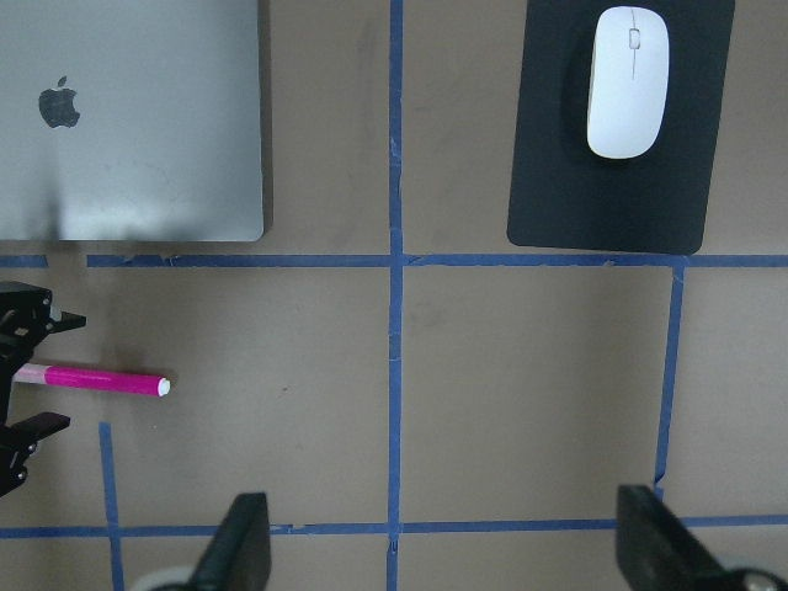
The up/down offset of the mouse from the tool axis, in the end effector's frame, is 0.20 metres up.
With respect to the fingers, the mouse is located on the right.
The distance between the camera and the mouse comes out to 0.43 metres.
